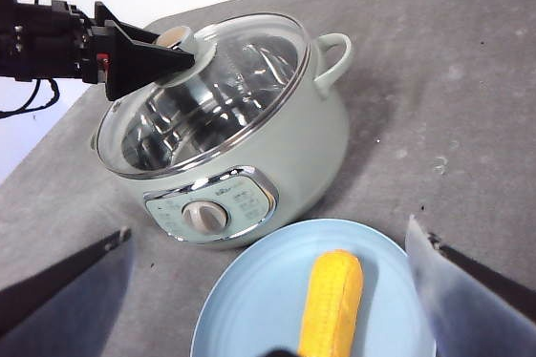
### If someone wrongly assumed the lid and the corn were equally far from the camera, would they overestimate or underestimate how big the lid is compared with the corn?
underestimate

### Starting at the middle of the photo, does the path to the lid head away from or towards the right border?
away from

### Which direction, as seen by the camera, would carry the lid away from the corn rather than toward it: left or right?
left

